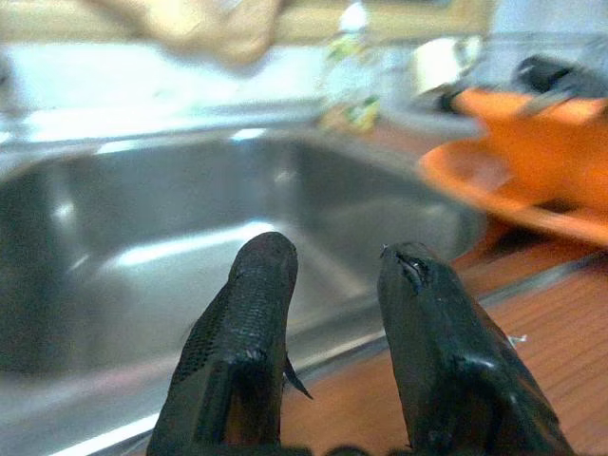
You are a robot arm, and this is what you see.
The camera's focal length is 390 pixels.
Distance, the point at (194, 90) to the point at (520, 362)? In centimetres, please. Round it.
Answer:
Around 57 centimetres, point to point.
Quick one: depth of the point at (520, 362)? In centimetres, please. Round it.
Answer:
The depth is 6 centimetres.
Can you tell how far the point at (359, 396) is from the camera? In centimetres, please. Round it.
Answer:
Depth: 13 centimetres.
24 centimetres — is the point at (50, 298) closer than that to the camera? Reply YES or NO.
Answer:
NO
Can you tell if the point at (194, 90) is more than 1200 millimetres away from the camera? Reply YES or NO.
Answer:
NO
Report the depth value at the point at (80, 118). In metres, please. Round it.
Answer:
About 0.48 metres from the camera.
